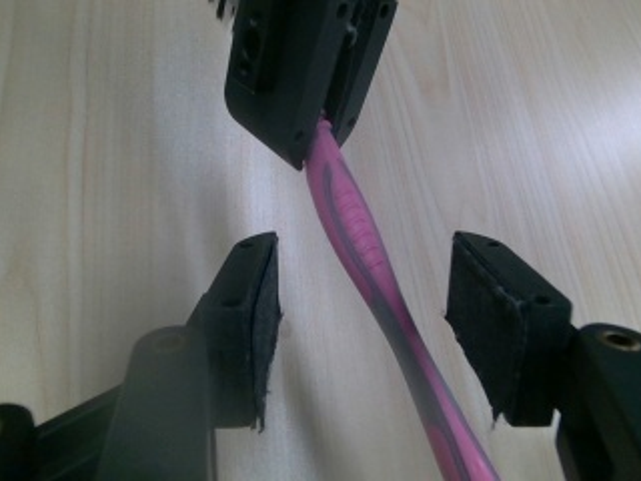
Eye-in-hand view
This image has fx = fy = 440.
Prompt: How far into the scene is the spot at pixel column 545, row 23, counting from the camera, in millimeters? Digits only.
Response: 313

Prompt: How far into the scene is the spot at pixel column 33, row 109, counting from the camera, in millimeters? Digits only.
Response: 144

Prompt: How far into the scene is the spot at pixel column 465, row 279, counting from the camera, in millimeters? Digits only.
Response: 91

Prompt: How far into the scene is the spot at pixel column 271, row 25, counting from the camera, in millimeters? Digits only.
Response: 86

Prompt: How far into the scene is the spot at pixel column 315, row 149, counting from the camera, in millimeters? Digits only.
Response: 102

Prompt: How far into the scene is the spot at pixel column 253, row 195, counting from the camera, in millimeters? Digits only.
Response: 165

